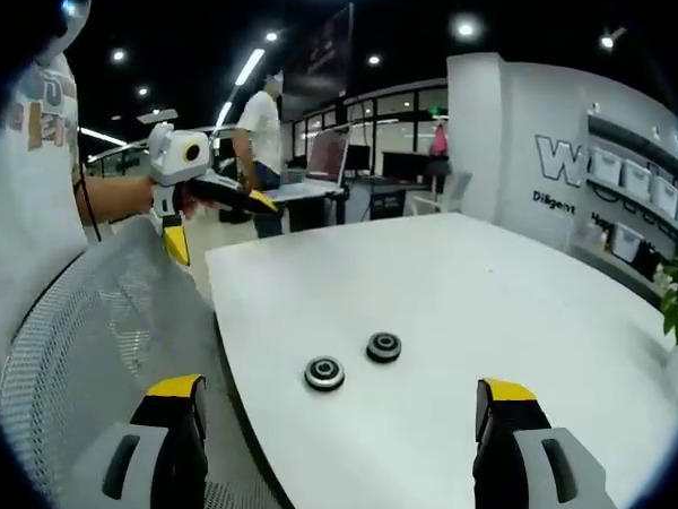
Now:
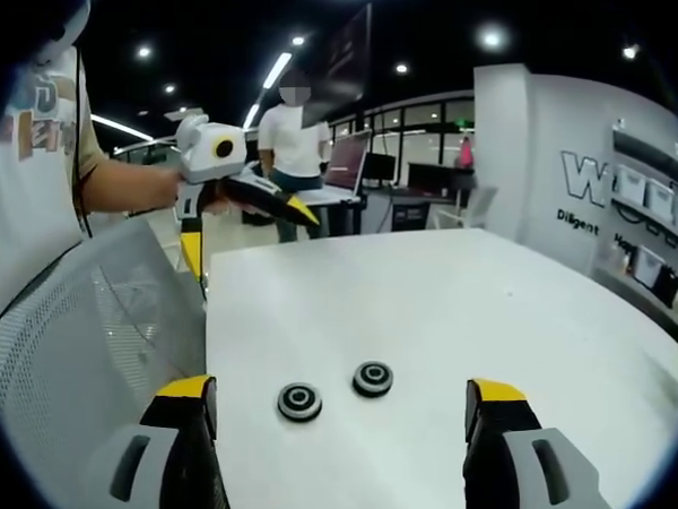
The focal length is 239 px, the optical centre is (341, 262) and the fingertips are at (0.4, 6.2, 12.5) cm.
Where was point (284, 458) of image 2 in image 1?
[312, 429]
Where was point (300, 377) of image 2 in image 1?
[320, 352]
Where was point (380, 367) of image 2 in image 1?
[389, 336]
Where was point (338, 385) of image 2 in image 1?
[354, 354]
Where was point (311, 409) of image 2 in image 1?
[336, 378]
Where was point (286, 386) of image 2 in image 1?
[311, 359]
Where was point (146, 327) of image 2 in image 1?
[161, 325]
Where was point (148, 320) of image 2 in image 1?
[163, 318]
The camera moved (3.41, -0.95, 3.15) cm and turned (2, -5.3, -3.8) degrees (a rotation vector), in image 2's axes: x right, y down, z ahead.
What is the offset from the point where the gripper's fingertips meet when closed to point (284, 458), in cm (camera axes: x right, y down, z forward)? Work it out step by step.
In image 1: (312, 429)
Lens distortion: too large to triangulate
Estimated depth ≈ 15.2 cm
Right of the camera ≈ -5.0 cm
Down from the camera ≈ 17.2 cm
From the fingertips = (right, down, depth) - fingertips = (-5.0, 17.2, 15.2) - (0.4, 6.2, 12.5) = (-5.4, 11.0, 2.7) cm
If I closed now, would that point be between the fingertips? no
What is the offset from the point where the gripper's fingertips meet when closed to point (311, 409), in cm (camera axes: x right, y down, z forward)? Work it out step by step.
In image 1: (336, 378)
Lens distortion: too large to triangulate
Estimated depth ≈ 19.1 cm
Right of the camera ≈ -2.8 cm
Down from the camera ≈ 13.6 cm
From the fingertips = (right, down, depth) - fingertips = (-2.8, 13.6, 19.1) - (0.4, 6.2, 12.5) = (-3.2, 7.4, 6.6) cm
If I closed now, would that point be between the fingertips? no
